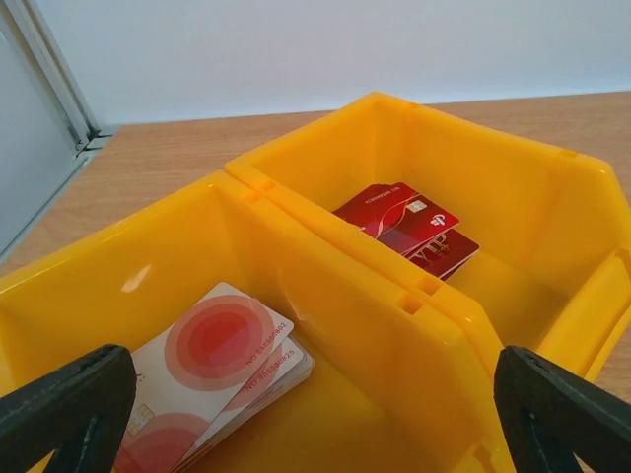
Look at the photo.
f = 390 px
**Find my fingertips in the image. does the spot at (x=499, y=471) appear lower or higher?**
lower

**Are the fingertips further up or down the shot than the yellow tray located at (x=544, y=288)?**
down

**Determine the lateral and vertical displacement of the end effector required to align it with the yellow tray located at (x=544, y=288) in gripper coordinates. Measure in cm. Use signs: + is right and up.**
+12.7, -4.8

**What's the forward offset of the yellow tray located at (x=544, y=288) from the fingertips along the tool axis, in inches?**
4.3

